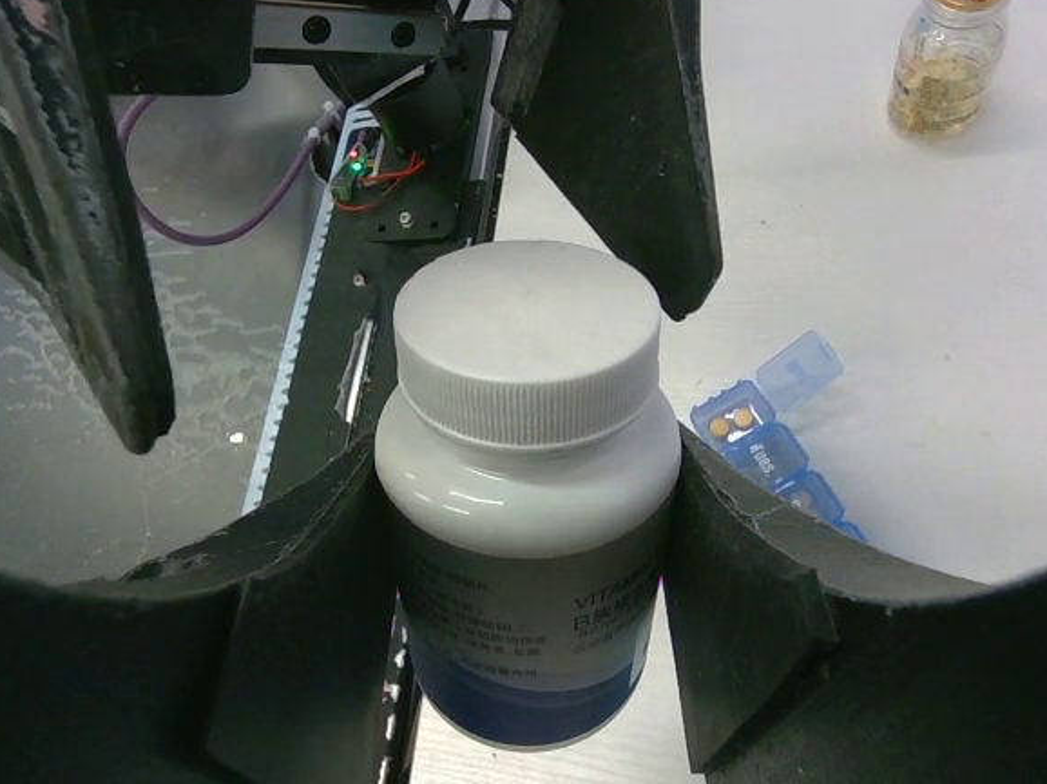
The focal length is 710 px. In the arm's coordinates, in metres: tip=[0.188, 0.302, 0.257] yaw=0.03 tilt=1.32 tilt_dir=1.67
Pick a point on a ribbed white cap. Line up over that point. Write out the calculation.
Ribbed white cap: at (528, 339)
Going straight down, the gripper lands at: (532, 431)
Error right in the image ≈ 0.015 m
Error up in the image ≈ -0.007 m (measured parallel to the ground, though from here the point appears above the landing spot)
Image right, in the arm's axes = (cos(yaw), sin(yaw)) = (cos(0.03), sin(0.03)) = (1.000, 0.030)
Image up, in the arm's axes = (-sin(yaw), cos(yaw)) = (-0.030, 1.000)
Move = error right * image right + error up * image up = 0.015 * (1.000, 0.030) + (-0.007) * (-0.030, 1.000) = (0.015, -0.007) m
New position = tip + move = (0.188, 0.302) + (0.015, -0.007) = (0.203, 0.295) m
Distance to move = sqrt(0.015^2 + (-0.007)^2) = 0.017 m
Lined up before the move (within 0.02 m)? 0.017 < 0.02, so yes
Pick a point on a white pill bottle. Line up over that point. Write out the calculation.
White pill bottle: at (528, 431)
Going straight down, the gripper lands at: (532, 431)
Error right in the image ≈ 0.014 m
Error up in the image ≈ -0.018 m
Image right, in the arm's axes = (cos(yaw), sin(yaw)) = (cos(0.03), sin(0.03)) = (1.000, 0.030)
Image up, in the arm's axes = (-sin(yaw), cos(yaw)) = (-0.030, 1.000)
Move = error right * image right + error up * image up = 0.014 * (1.000, 0.030) + (-0.018) * (-0.030, 1.000) = (0.015, -0.018) m
New position = tip + move = (0.188, 0.302) + (0.015, -0.018) = (0.203, 0.284) m
Distance to move = sqrt(0.015^2 + (-0.018)^2) = 0.023 m
Lined up before the move (within 0.02 m)? 0.023 >= 0.02, so no
